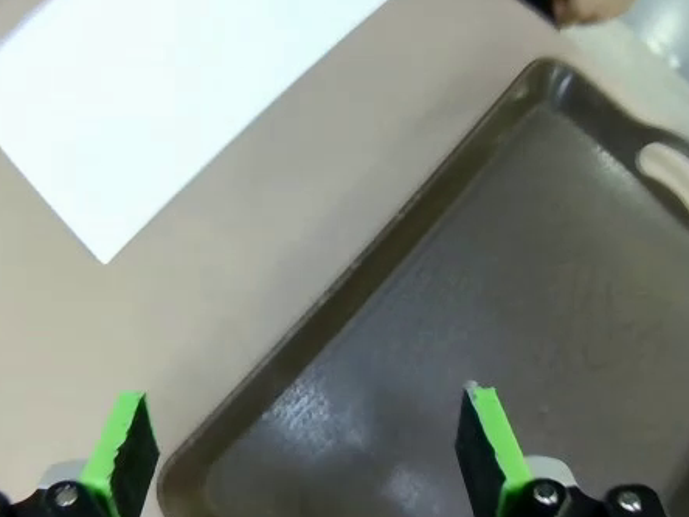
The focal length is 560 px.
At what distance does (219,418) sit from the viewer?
291 millimetres

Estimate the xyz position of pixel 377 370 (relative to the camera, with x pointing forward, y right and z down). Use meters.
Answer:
(0.326, 0.020, 0.066)

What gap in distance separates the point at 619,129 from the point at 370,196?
187 millimetres

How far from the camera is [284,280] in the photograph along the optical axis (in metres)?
0.342

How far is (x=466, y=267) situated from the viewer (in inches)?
13.52

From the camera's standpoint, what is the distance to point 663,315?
34.1 cm

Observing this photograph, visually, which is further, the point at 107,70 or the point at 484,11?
the point at 484,11

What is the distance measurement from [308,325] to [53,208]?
0.194 m

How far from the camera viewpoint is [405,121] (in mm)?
371

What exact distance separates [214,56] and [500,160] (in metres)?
0.212

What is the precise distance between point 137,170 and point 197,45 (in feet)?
0.341

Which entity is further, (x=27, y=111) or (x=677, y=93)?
(x=677, y=93)

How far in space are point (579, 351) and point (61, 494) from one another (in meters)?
0.319

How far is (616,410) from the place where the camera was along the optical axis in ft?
1.067

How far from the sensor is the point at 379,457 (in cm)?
31.5

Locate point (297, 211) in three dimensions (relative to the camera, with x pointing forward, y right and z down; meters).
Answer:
(0.353, -0.030, -0.029)

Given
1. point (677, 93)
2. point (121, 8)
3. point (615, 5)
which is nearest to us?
point (121, 8)

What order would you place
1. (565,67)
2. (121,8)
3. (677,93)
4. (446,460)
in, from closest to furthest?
(446,460) → (565,67) → (121,8) → (677,93)

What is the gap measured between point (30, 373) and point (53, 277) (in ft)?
0.217

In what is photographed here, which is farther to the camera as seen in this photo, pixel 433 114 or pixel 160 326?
pixel 433 114

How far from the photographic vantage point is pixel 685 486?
31.0 centimetres

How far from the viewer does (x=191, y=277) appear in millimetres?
340

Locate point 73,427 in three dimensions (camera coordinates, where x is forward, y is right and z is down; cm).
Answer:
(31.4, -16.8, 10.9)
